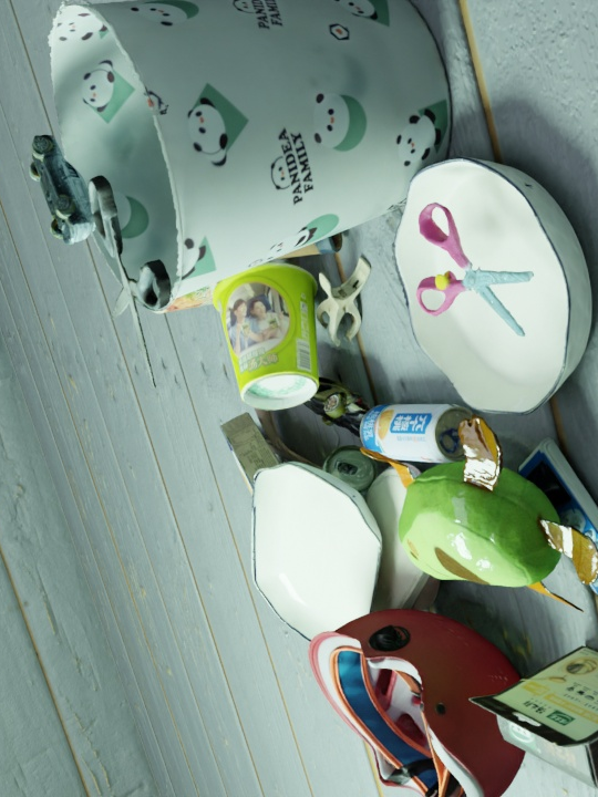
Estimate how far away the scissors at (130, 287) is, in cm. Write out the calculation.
Edge pixels: (106, 178), (154, 386)
True size parallel to the image plane ≈ 16.5 cm
Size in the image = √((154 - 106)² + (386 - 178)²) = 213 px
Focal length ≈ 1020 px
Distance from the camera = focal length × true size / size in the image = 1020 × 16.5 / 213 = 79.0 cm
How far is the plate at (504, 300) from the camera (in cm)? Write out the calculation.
Edge pixels: (493, 162), (493, 413)
True size parallel to the image plane ≈ 19.3 cm
Size in the image = 413 - 162 = 251 px
Distance from the camera = focal length × true size / size in the image = 1020 × 19.3 / 251 = 78.4 cm
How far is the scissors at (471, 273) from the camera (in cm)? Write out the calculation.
Edge pixels: (426, 205), (523, 335)
True size parallel to the image plane ≈ 12.0 cm
Size in the image = √((523 - 426)² + (335 - 205)²) = 162 px
Distance from the camera = focal length × true size / size in the image = 1020 × 12.0 / 162 = 75.6 cm
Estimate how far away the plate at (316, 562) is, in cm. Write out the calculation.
Edge pixels: (309, 465), (310, 640)
True size parallel to the image plane ≈ 18.6 cm
Size in the image = √((310 - 309)² + (640 - 465)²) = 175 px
Distance from the camera = focal length × true size / size in the image = 1020 × 18.6 / 175 = 108.4 cm
